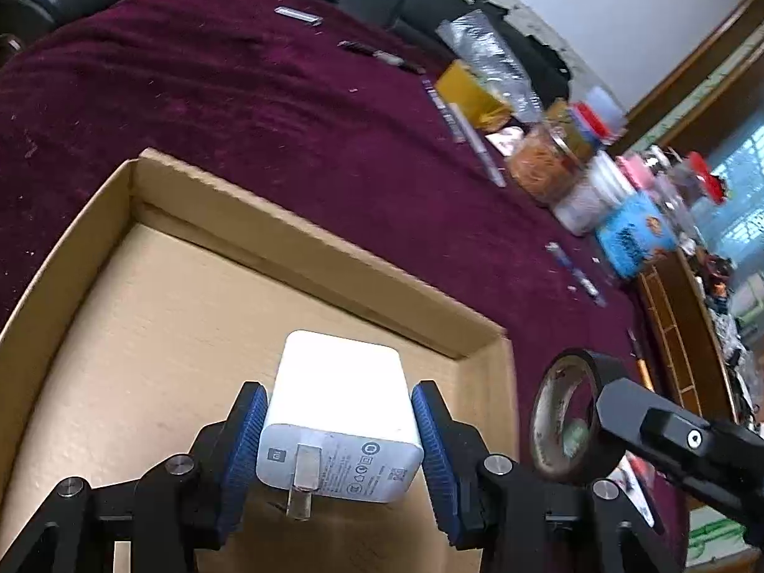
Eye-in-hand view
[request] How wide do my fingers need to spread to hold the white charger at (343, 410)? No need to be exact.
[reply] 0.04 metres
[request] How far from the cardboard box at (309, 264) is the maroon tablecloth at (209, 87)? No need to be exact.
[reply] 0.16 metres
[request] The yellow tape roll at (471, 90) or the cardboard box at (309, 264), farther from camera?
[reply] The yellow tape roll
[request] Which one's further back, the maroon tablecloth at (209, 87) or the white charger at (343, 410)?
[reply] The maroon tablecloth
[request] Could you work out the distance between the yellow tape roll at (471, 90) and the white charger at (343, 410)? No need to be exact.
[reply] 0.46 metres
